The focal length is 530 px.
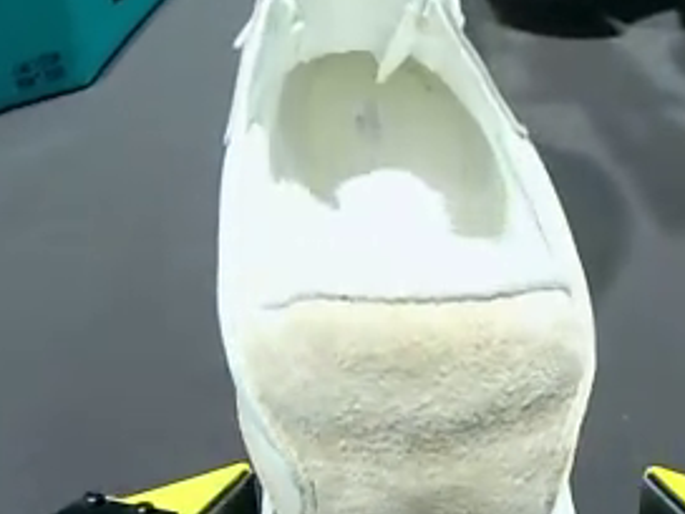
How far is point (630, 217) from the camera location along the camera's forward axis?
225mm

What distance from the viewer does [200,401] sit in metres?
0.19

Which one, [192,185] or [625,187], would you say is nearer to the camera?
[625,187]

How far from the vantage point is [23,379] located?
0.665ft

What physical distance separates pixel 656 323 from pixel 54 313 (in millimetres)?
265

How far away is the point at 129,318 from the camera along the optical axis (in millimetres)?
218

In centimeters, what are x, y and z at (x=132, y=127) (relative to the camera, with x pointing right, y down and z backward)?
(-14.3, -8.5, -33.0)

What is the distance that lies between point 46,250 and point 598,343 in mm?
271

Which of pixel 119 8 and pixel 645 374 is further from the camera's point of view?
pixel 119 8

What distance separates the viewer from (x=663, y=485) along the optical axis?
0.09 metres

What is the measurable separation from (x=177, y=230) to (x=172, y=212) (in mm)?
15

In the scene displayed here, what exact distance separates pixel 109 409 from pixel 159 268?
7.1cm

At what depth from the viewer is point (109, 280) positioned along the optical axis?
235 mm

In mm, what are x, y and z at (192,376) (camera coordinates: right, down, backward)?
(-59, 44, -195)

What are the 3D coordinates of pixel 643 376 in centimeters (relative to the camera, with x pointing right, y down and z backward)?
(10.8, 4.4, -16.9)

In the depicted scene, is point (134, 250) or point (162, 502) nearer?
point (162, 502)

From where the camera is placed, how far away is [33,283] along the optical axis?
0.794ft

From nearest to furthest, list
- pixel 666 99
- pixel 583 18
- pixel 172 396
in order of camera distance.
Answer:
pixel 172 396
pixel 666 99
pixel 583 18

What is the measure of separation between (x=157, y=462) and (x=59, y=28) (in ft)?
1.13

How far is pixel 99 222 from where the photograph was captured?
0.27m

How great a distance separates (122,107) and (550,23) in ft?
1.12

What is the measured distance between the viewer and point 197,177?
280mm

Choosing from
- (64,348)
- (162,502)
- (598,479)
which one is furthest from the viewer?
(64,348)
